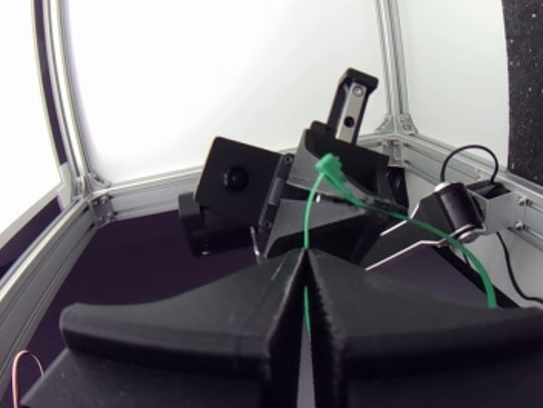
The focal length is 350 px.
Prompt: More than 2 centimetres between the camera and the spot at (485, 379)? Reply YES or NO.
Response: YES

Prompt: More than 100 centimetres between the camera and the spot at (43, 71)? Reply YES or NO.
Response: NO

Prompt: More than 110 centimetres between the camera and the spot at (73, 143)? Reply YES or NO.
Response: NO

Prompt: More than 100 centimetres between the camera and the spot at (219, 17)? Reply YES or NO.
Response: NO

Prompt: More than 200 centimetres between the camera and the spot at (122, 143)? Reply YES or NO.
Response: NO

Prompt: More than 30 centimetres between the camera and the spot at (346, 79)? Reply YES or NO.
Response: NO

